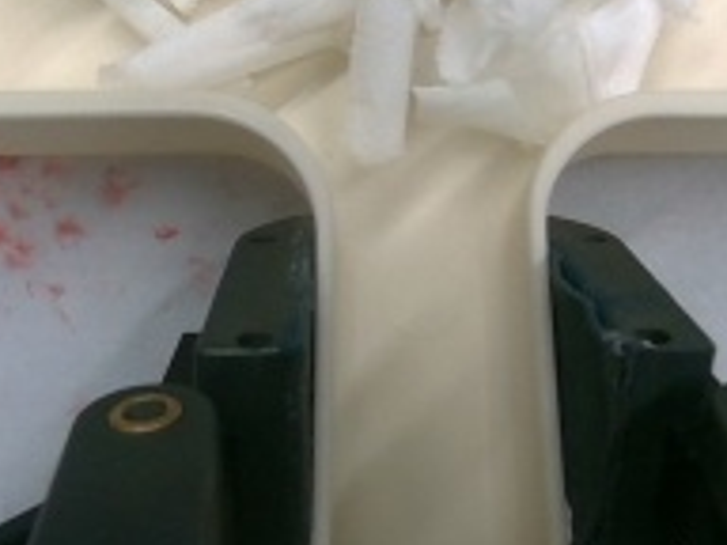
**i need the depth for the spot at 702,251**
~11 cm

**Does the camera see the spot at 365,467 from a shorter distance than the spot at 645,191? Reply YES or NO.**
YES

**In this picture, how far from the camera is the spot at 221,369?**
~7 cm

